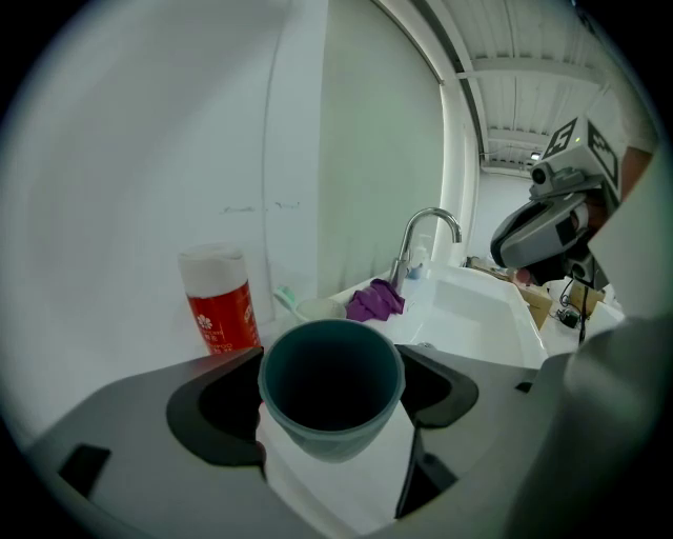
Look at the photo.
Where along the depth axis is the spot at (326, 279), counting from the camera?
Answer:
536 mm.
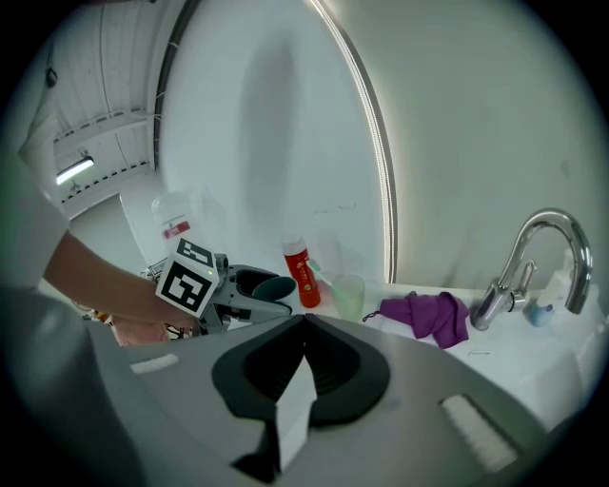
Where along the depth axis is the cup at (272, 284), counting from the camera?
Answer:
272 mm.
